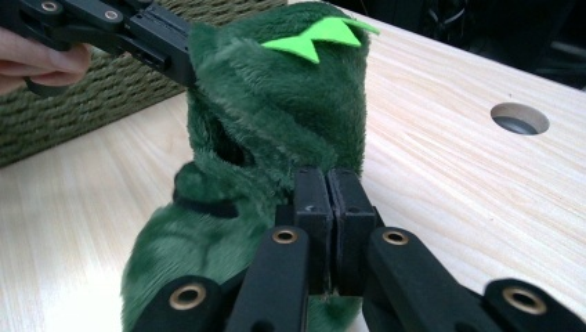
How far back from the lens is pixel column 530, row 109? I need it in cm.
Roughly 30.2cm from the viewpoint.

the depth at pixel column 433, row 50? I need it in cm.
38.7cm.

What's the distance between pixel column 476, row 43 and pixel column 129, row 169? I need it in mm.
roughly 1477mm

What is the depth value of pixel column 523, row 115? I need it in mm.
The camera is 307mm from pixel column 523, row 115.

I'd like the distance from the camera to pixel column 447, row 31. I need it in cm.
The depth is 129.8cm.

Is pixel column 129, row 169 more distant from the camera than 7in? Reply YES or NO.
YES

